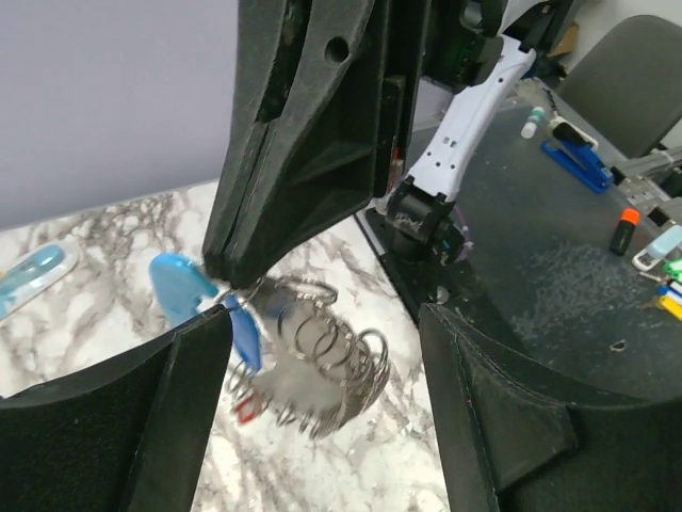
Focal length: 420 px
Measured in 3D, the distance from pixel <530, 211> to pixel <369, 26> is 68.2 centimetres.
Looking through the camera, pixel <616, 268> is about 68.6 centimetres away.
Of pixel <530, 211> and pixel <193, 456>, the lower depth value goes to pixel <193, 456>.
